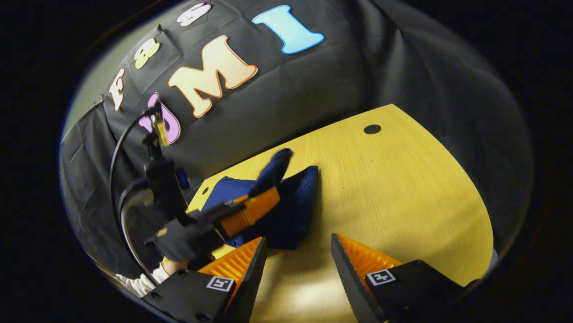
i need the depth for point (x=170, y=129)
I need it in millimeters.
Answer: Somewhere near 667 mm.
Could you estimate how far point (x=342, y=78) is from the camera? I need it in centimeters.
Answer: That's 45.4 cm.
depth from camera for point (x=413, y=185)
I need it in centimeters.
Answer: About 22.8 cm from the camera.
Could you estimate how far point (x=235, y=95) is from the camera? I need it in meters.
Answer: That's 0.556 m.
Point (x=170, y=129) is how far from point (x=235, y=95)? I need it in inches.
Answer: I get 17.7 in.
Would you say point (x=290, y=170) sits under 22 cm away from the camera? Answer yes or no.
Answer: No.
